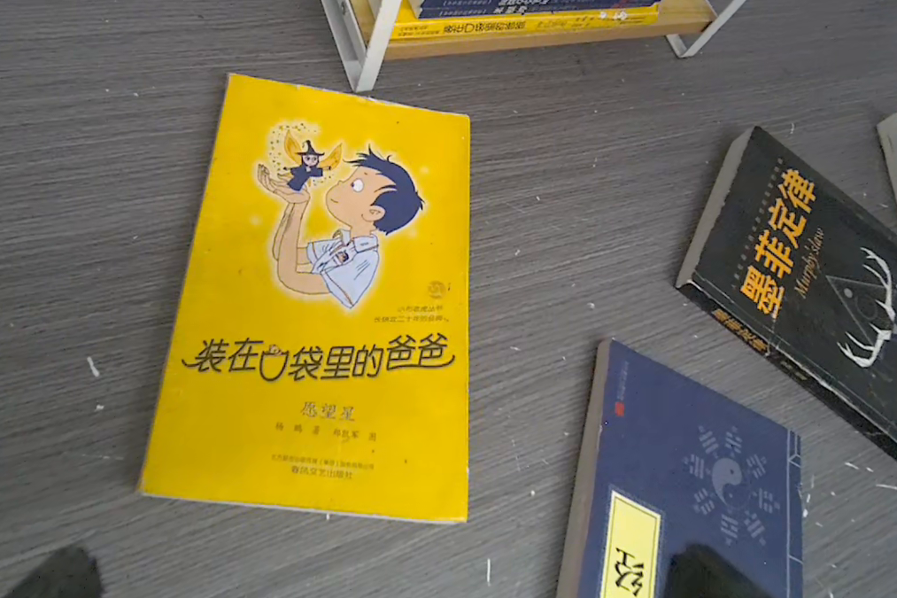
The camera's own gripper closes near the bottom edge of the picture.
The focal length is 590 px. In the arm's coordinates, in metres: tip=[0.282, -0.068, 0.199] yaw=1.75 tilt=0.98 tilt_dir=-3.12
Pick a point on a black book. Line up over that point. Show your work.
Black book: at (839, 306)
Spot straight below the gripper: (270, 589)
Offset right in the image ≈ 0.360 m
Offset up in the image ≈ 0.152 m
Image right, in the arm's axes = (cos(yaw), sin(yaw)) = (cos(1.75), sin(1.75)) = (-0.178, 0.984)
Image up, in the arm's axes = (-sin(yaw), cos(yaw)) = (-0.984, -0.178)
Move = offset right × image right + offset up × image up = 0.360 × (-0.178, 0.984) + 0.152 × (-0.984, -0.178) = (-0.214, 0.327) m
Target = tip + move = (0.282, -0.068) + (-0.214, 0.327) = (0.068, 0.259) m
Distance to move = √((-0.214)² + 0.327²) = 0.391 m
Lined up already (within 0.02 m)? 0.391 ≥ 0.02, so no
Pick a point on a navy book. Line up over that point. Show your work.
Navy book: at (692, 471)
Spot straight below the gripper: (270, 589)
Offset right in the image ≈ 0.223 m
Offset up in the image ≈ 0.052 m
Image right, in the arm's axes = (cos(yaw), sin(yaw)) = (cos(1.75), sin(1.75)) = (-0.178, 0.984)
Image up, in the arm's axes = (-sin(yaw), cos(yaw)) = (-0.984, -0.178)
Move = offset right × image right + offset up × image up = 0.223 × (-0.178, 0.984) + 0.052 × (-0.984, -0.178) = (-0.091, 0.210) m
Target = tip + move = (0.282, -0.068) + (-0.091, 0.210) = (0.191, 0.142) m
Distance to move = √((-0.091)² + 0.210²) = 0.229 m
Lined up already (within 0.02 m)? 0.229 ≥ 0.02, so no
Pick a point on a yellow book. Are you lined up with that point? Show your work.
Yellow book: at (315, 306)
Spot straight below the gripper: (270, 589)
Offset right in the image ≈ 0.012 m
Offset up in the image ≈ 0.118 m
Image right, in the arm's axes = (cos(yaw), sin(yaw)) = (cos(1.75), sin(1.75)) = (-0.178, 0.984)
Image up, in the arm's axes = (-sin(yaw), cos(yaw)) = (-0.984, -0.178)
Move = offset right × image right + offset up × image up = 0.012 × (-0.178, 0.984) + 0.118 × (-0.984, -0.178) = (-0.118, -0.009) m
Target = tip + move = (0.282, -0.068) + (-0.118, -0.009) = (0.164, -0.077) m
Distance to move = √((-0.118)² + (-0.009)²) = 0.118 m
Lined up (within 0.02 m)? 0.118 ≥ 0.02, so no
